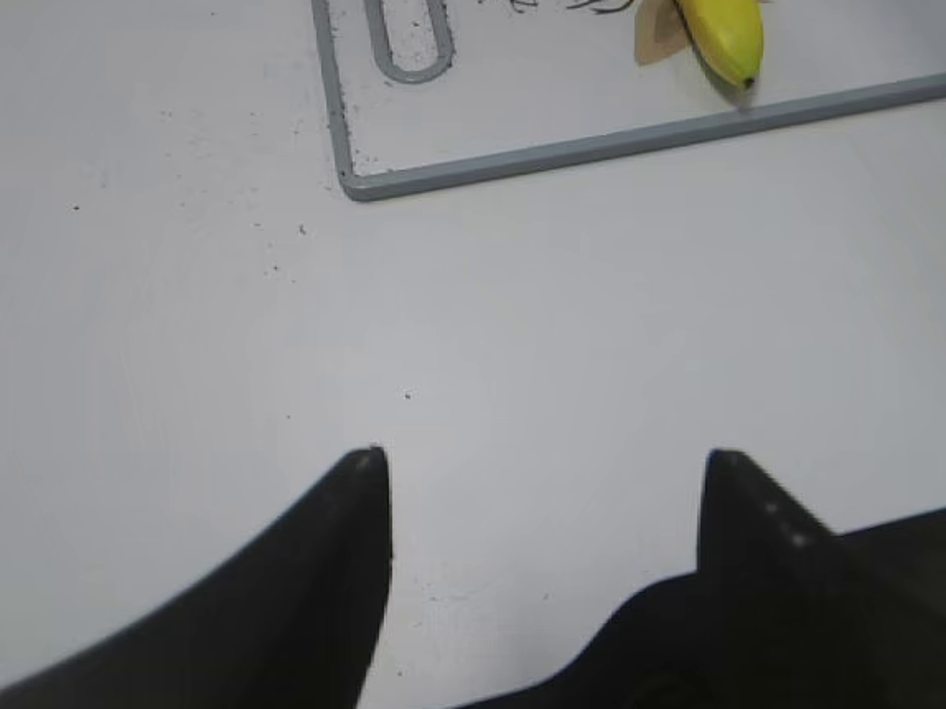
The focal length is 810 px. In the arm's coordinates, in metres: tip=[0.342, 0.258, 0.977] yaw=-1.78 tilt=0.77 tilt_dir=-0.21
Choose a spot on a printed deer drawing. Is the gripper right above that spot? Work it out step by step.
Printed deer drawing: pixel (661, 35)
Going straight down, the gripper lands at: (533, 603)
Error right in the picture ~ 0.063 m
Error up in the picture ~ 0.275 m
Picture right, in the arm's axes = (cos(yaw), sin(yaw)) = (cos(-1.78), sin(-1.78)) = (-0.208, -0.978)
Picture up, in the arm's axes = (-sin(yaw), cos(yaw)) = (0.978, -0.208)
Move = error right * picture right + error up * picture up = 0.063 * (-0.208, -0.978) + 0.275 * (0.978, -0.208) = (0.256, -0.119) m
New position = tip + move = (0.342, 0.258) + (0.256, -0.119) = (0.598, 0.139) m
Length of the move = sqrt(0.256**2 + (-0.119)**2) = 0.282 m
Lined up (within 0.02 m)? 0.282 >= 0.02, so no
